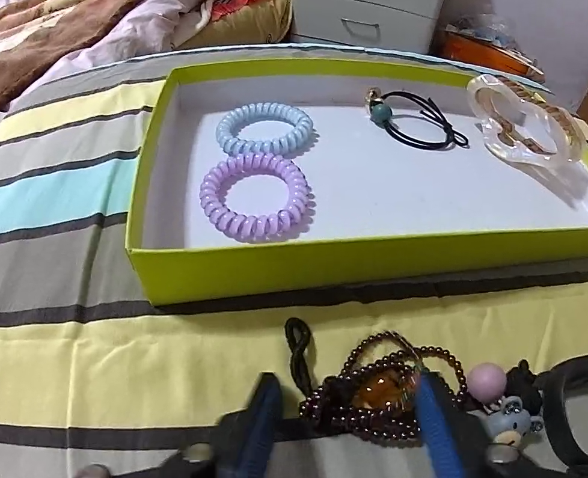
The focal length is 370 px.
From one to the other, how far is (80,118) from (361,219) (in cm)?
21.7

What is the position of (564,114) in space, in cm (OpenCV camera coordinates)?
(17.4, -9.1, 18.8)

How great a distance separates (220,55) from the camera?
0.970 feet

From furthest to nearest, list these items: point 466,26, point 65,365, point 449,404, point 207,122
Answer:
1. point 466,26
2. point 207,122
3. point 65,365
4. point 449,404

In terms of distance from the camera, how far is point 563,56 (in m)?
0.977

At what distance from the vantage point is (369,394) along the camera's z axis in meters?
0.117

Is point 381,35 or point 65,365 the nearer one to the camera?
point 65,365

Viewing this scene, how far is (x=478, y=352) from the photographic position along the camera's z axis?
133 mm

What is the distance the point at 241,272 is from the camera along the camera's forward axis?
129 millimetres

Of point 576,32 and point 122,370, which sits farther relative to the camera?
point 576,32

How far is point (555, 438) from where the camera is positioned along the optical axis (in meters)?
0.104

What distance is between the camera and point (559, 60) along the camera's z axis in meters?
0.994

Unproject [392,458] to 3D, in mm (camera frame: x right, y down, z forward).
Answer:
(32, 74, 106)

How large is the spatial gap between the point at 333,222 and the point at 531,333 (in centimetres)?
10.6

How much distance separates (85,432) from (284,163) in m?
0.147

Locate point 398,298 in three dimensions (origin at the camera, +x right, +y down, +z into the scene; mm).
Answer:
(43, 24, 148)

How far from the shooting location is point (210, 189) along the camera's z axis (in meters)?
0.171

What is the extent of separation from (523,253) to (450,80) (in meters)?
0.151

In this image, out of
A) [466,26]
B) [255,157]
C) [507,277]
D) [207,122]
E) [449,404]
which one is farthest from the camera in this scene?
[466,26]

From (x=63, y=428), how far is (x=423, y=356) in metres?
0.143

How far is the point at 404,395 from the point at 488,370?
0.106ft

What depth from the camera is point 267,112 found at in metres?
0.219

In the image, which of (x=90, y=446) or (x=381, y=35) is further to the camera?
(x=381, y=35)
